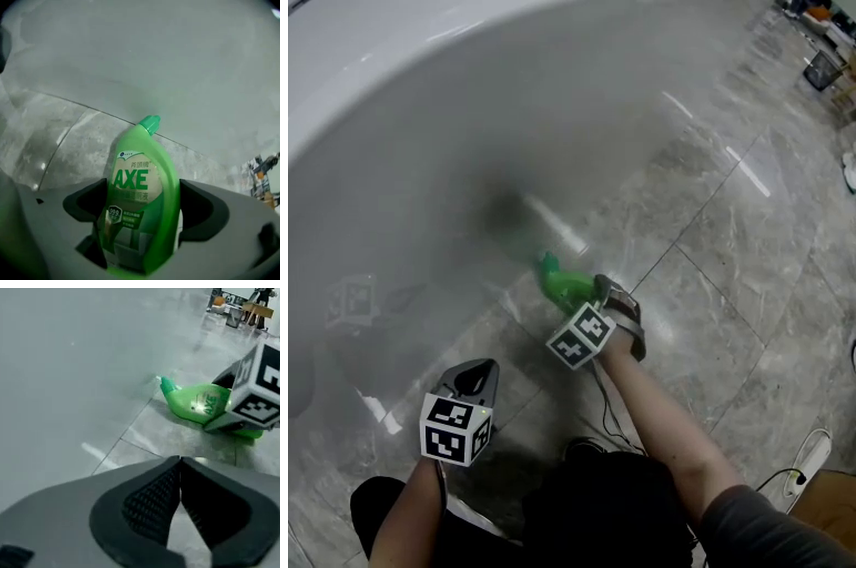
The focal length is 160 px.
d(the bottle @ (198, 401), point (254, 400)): 14.8 cm
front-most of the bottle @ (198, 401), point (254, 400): point (254, 400)
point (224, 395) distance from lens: 26.3 cm
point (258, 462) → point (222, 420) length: 12.0 cm
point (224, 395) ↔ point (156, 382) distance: 15.7 cm
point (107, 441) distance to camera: 25.3 cm
